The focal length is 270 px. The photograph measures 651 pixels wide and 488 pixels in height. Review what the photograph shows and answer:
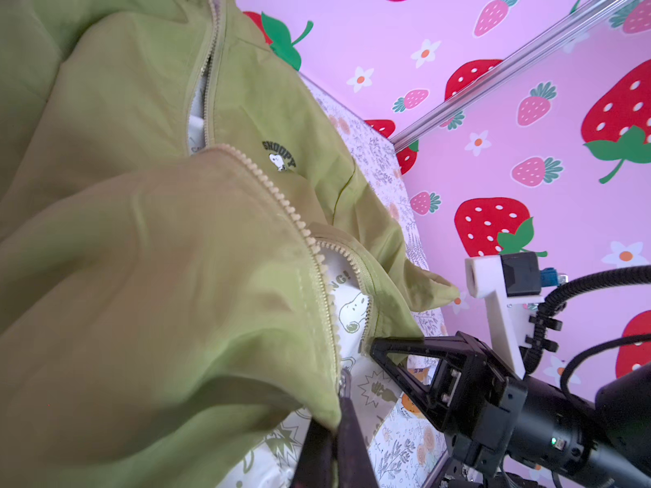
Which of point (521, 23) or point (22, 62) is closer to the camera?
point (22, 62)

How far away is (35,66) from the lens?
19.2cm

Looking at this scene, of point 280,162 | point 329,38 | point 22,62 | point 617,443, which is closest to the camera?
point 617,443

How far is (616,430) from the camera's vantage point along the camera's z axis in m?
0.16

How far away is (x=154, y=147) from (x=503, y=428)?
330mm

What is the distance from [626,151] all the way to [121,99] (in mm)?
809

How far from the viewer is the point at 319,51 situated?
537mm

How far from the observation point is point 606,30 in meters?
0.55

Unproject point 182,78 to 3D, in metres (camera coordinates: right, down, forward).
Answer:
(-0.134, -0.145, 0.269)

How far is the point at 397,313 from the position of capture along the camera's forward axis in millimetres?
231

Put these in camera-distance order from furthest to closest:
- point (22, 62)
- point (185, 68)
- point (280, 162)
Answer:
point (280, 162), point (185, 68), point (22, 62)

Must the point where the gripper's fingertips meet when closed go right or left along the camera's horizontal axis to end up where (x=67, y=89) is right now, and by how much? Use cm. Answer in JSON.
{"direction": "left", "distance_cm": 18.0}

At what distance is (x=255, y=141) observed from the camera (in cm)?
35.3

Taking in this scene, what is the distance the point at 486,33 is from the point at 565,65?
193mm

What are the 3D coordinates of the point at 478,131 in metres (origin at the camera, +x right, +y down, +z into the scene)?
(0.398, -0.271, 0.706)

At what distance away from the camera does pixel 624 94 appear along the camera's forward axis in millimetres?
528

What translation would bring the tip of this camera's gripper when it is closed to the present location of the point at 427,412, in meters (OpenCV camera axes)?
(0.078, 0.070, 0.115)

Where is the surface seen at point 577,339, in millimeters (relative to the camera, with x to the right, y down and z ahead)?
(533, 189, 546)

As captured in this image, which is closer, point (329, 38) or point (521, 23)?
point (329, 38)

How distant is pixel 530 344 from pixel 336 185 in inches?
11.76

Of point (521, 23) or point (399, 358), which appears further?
point (521, 23)

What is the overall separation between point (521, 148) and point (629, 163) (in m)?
0.19

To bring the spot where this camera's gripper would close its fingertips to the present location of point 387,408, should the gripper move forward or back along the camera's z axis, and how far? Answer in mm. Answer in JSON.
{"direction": "forward", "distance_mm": 123}

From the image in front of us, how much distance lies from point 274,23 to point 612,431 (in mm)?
611

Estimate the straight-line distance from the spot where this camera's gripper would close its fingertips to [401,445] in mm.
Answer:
401

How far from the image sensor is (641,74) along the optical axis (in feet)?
1.69

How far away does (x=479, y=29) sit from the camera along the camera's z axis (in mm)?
570
